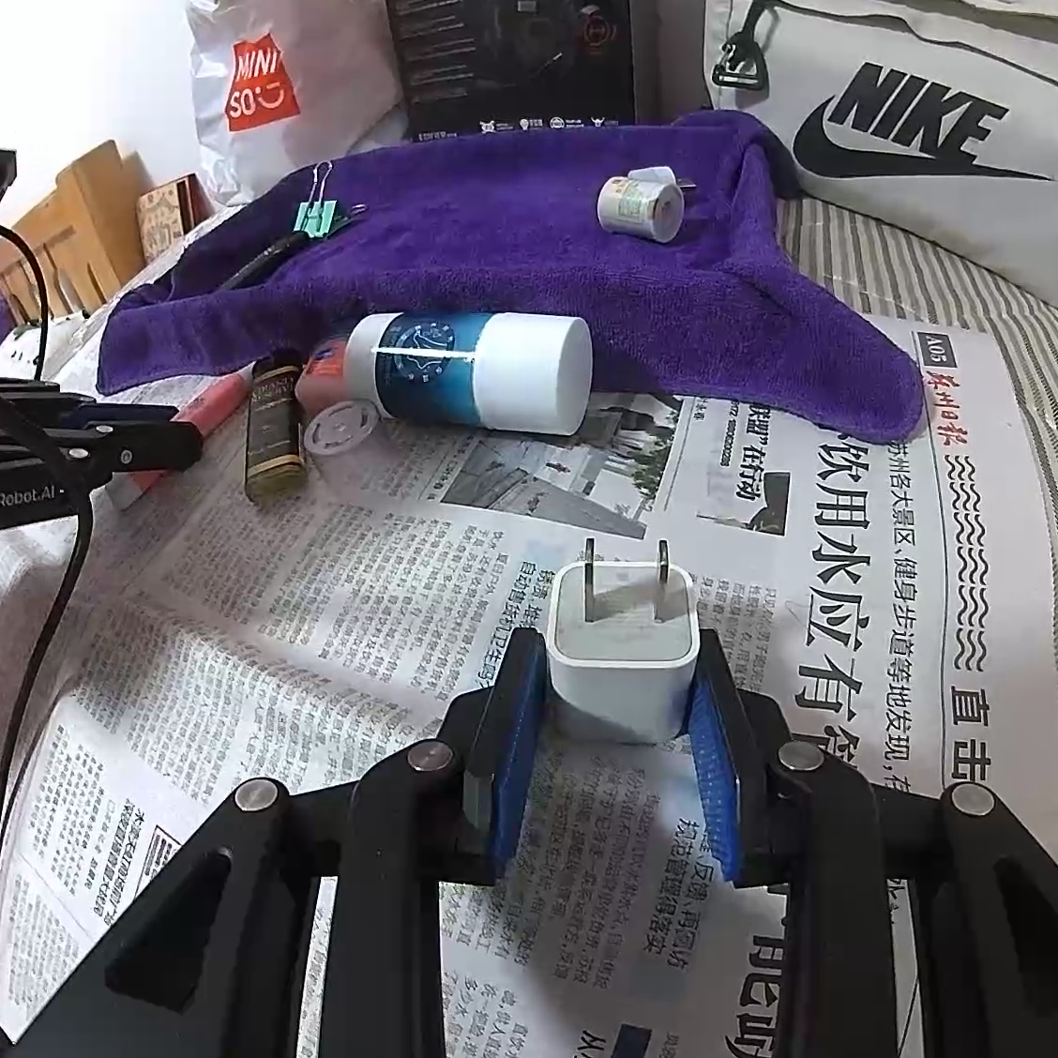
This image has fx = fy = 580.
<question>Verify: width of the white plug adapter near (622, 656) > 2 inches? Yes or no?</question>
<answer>No.</answer>
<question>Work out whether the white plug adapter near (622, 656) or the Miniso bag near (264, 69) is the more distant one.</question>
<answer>Miniso bag</answer>
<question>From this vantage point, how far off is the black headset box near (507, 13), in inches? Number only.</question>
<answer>12.6</answer>
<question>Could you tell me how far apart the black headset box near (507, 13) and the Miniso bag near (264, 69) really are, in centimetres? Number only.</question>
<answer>20.3</answer>
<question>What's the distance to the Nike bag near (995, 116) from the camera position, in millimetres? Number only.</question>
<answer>185</answer>
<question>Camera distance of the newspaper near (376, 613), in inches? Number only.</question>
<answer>5.4</answer>
